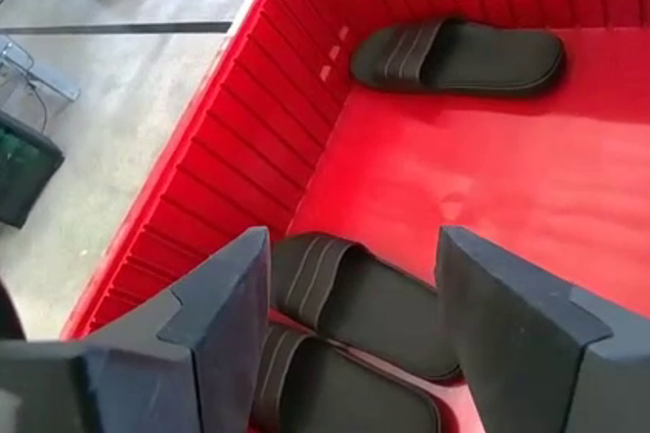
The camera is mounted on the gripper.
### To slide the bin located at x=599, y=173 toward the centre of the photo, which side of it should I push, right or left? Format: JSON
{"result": "right"}

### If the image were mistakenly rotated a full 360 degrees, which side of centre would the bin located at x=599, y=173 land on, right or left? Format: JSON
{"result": "right"}

